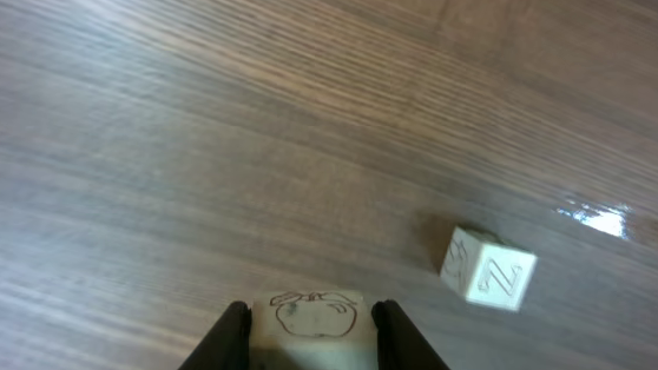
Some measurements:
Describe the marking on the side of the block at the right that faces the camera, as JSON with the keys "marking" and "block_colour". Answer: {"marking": "a letter-like shape resembling an N or Z", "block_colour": "white"}
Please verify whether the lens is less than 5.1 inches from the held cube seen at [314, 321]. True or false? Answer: true
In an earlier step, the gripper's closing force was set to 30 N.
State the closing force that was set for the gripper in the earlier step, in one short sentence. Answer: The gripper's closing force was set to 30 N.
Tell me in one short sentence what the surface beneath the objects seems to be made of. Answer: It seems to be made of wood, or a wood-look laminate.
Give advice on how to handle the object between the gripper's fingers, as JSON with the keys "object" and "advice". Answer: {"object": "small block between the fingers", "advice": "Keep a steady, moderate grip on opposite sides and lower it gently so it doesn't slip or tip over."}
